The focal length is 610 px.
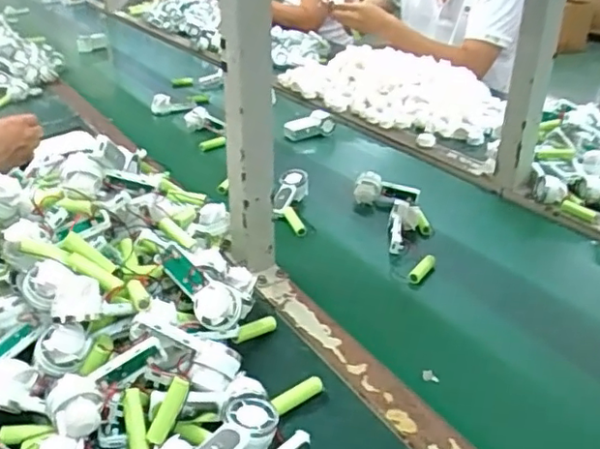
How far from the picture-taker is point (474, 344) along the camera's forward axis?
25.56 inches

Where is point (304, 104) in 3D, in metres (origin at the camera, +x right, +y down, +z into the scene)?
(0.010, -0.273, 1.389)

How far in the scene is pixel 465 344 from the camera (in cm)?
65.6

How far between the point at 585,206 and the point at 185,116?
2.641ft

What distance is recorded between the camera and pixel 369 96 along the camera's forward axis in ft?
4.318

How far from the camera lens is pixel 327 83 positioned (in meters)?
1.396

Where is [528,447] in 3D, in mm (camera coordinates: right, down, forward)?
(218, 212, 583)

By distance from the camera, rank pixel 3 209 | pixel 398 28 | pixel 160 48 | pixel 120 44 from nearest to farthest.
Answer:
pixel 3 209 < pixel 398 28 < pixel 160 48 < pixel 120 44

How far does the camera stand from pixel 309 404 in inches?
20.77

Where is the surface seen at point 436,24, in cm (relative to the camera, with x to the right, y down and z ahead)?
(36.2, -52.8, 161.9)

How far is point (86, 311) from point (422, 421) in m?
0.289

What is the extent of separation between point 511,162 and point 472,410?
0.420m

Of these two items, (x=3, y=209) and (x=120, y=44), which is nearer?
(x=3, y=209)

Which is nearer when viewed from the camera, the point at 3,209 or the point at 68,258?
the point at 68,258

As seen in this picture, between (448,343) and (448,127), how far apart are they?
1.851ft

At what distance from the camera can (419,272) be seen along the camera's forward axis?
2.387ft

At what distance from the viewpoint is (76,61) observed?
2.073 metres

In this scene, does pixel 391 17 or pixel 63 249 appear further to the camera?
pixel 391 17

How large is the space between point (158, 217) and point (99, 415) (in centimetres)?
24.5

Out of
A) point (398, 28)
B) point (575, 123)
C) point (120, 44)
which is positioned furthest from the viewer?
point (120, 44)

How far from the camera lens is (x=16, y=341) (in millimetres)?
542

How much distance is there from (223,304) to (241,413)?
97mm

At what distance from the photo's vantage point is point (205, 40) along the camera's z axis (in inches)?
80.30
